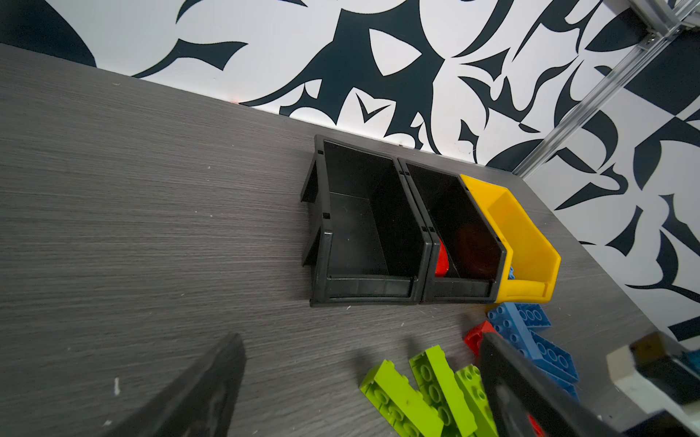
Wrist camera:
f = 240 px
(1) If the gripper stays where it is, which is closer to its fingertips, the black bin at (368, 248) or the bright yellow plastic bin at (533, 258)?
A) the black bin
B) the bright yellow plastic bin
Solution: A
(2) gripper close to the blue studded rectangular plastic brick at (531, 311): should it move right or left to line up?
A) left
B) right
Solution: B
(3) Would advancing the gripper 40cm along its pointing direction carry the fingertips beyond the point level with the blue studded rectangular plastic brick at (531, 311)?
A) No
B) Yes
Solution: B
